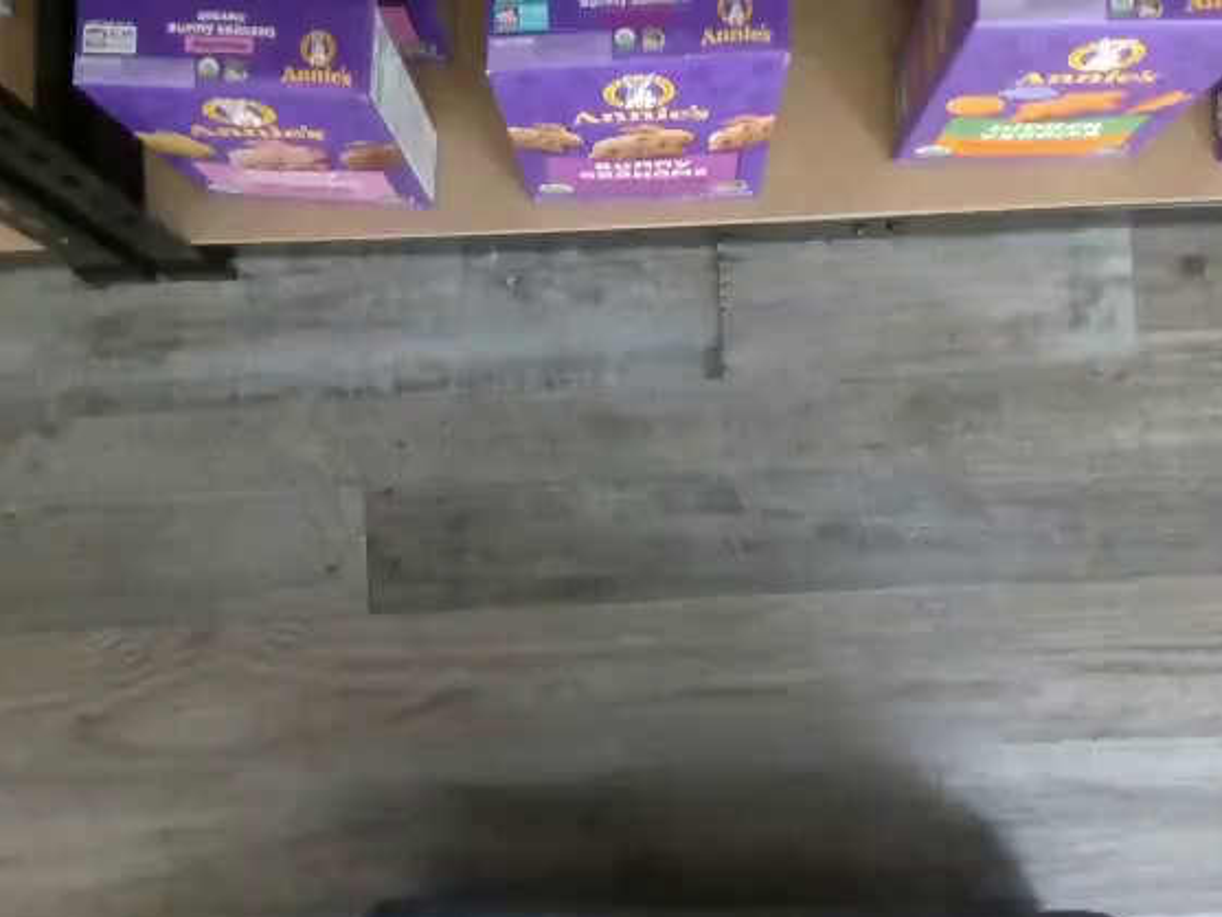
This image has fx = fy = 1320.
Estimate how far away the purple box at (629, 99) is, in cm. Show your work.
Actual size ~ 13.7 cm
Endpoints: (496, 99), (779, 99)
Size in the image = 779 - 496 = 283 px
Depth = focal length * actual size / size in the image = 1320 * 13.7 / 283 = 63.9 cm
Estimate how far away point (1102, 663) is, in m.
0.840
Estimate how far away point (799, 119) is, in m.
0.801
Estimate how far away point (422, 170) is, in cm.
76.4
